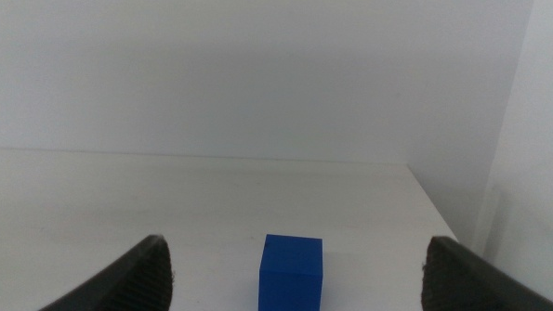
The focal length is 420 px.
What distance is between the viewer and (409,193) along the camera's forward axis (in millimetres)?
580

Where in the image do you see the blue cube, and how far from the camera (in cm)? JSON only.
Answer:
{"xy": [292, 274], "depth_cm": 32.5}

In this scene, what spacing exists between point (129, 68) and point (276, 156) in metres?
0.256

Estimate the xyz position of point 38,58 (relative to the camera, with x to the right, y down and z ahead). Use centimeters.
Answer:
(-34.4, -14.0, 60.6)

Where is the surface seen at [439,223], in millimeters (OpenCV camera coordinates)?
(196, 82, 512)

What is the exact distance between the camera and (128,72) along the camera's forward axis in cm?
61.4

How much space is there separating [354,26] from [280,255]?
37.4 centimetres

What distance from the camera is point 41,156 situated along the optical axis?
0.637 m

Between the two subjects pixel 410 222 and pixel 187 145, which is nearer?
pixel 410 222

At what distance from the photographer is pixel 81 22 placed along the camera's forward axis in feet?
1.924

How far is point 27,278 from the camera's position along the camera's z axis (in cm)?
38.3

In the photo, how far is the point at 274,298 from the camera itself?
1.100 ft

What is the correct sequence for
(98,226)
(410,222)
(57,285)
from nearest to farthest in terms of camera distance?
(57,285), (98,226), (410,222)

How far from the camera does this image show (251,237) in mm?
464

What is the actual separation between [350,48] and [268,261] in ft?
1.224

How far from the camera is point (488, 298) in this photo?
0.087 metres

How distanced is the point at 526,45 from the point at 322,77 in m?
0.285

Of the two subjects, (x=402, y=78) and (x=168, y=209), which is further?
(x=402, y=78)
